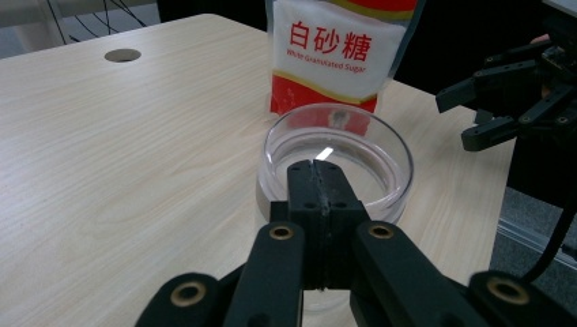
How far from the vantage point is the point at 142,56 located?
0.449 meters

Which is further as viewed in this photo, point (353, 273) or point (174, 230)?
point (174, 230)

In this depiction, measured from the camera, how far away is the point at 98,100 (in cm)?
34.8

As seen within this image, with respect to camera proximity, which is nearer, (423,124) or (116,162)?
(116,162)

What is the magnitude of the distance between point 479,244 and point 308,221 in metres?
0.233

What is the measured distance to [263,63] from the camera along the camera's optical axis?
0.479 metres

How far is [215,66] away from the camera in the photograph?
450 mm

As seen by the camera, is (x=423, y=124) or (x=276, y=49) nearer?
(x=276, y=49)

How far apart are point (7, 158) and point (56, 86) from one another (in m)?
0.137

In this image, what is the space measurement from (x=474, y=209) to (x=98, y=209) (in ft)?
1.085

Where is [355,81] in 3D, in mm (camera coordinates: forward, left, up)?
(278, -63, 78)

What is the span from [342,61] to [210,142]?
0.509ft

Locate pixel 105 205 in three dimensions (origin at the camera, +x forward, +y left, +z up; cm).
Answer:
(23.8, 14.9, -3.3)

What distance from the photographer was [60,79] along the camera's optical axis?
373 mm

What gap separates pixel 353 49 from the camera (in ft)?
0.854

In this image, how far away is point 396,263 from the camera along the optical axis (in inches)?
2.46

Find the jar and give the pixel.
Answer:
(278, 169)

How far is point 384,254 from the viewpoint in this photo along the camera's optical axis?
6.6cm
